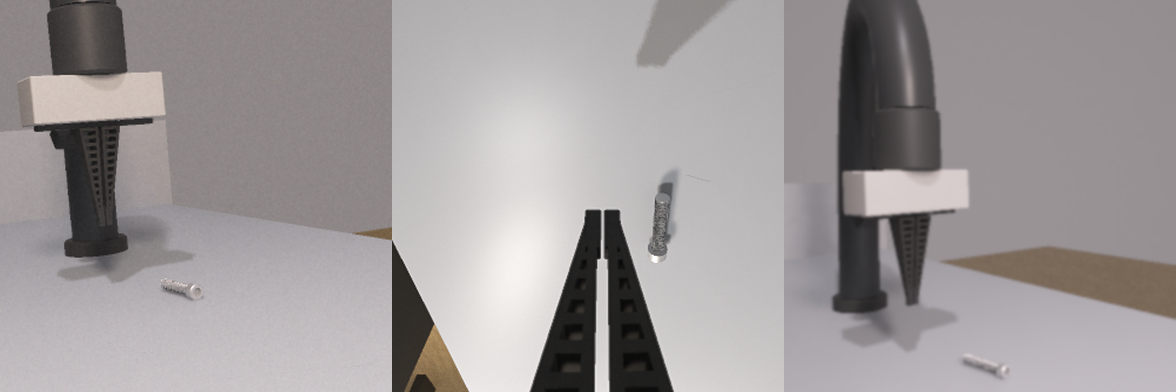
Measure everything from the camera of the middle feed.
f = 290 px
I need the actual distance from the bolt located at (659, 229) to point (463, 46), not the on-screen one. In inches, please. No need to be exact.
6 in.

What is the distance between the camera and point (688, 206)? In inches, please. No need to be exact.
8 in.

Am I right that point (479, 349) is closer to the camera than the bolt located at (659, 229), or not? Return a boolean.
False

Could you estimate how far point (767, 48) is from the camera? In inches, please. No need to be exact.
5 in.

Tell me how far into the scene point (506, 194) sits, measured from the camera. In inches, please. No need to be exact.
8 in.

